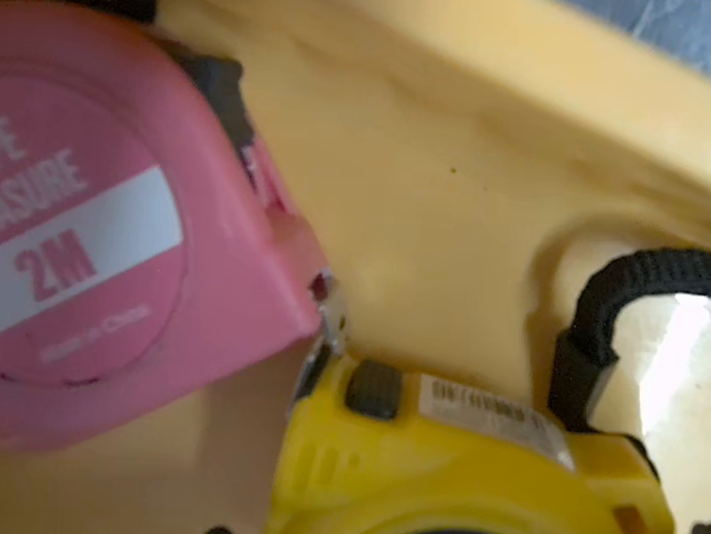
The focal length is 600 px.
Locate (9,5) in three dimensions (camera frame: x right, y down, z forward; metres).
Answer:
(-0.042, -0.031, 0.082)

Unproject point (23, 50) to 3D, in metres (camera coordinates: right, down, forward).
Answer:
(-0.040, -0.026, 0.081)

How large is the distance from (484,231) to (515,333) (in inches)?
0.74

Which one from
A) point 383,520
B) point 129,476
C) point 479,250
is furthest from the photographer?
point 129,476

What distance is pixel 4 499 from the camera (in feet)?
0.419

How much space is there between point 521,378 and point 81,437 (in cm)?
7.1

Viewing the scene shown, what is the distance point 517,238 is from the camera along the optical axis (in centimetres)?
10.0

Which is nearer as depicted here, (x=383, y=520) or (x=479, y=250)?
(x=383, y=520)

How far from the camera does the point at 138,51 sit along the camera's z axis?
79 millimetres

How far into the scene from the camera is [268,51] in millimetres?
96

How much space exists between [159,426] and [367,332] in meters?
0.042

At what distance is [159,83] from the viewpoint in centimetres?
7.9

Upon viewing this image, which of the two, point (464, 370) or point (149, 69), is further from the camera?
point (464, 370)

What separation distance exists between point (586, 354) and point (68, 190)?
0.081 metres

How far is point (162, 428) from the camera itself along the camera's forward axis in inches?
4.69

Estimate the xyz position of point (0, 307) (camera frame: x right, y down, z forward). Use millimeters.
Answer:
(-46, 5, 91)

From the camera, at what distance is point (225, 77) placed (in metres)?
0.086

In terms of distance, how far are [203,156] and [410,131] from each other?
3.3 centimetres

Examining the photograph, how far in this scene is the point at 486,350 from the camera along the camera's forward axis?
0.106 m

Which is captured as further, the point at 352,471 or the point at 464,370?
the point at 464,370

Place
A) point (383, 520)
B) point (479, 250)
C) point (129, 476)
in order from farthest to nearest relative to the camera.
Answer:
1. point (129, 476)
2. point (479, 250)
3. point (383, 520)

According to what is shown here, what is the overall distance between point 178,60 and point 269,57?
0.019m

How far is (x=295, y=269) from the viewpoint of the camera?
8.6cm
